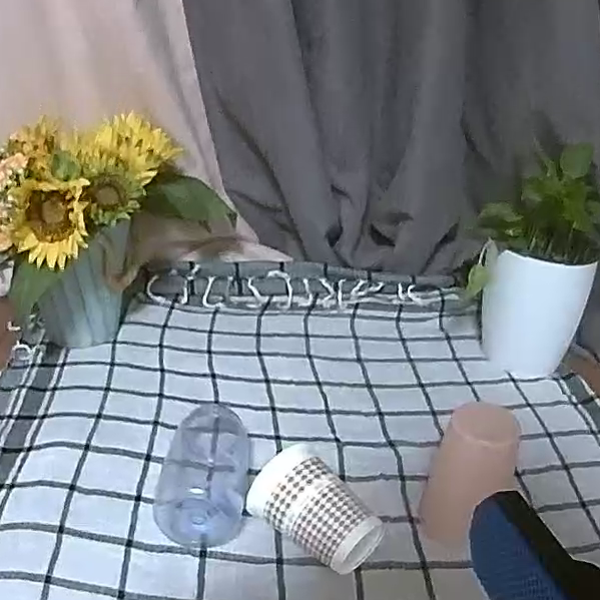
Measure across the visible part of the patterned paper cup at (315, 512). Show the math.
Real size ~ 5.9 cm
Edge pixels: (296, 542), (338, 478)
Size in the image = sqrt((338 - 296)**2 + (542 - 478)**2) = 77 px
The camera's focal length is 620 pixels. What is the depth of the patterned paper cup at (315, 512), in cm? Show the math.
Distance = focal length * real size / size in the image = 620 * 5.9 / 77 = 47.5 cm
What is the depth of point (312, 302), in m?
0.849
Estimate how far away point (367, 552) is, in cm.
44.7
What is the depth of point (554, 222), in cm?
61.9
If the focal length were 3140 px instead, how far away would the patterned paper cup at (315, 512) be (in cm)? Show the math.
Distance = focal length * real size / size in the image = 3140 * 5.9 / 77 = 240.6 cm
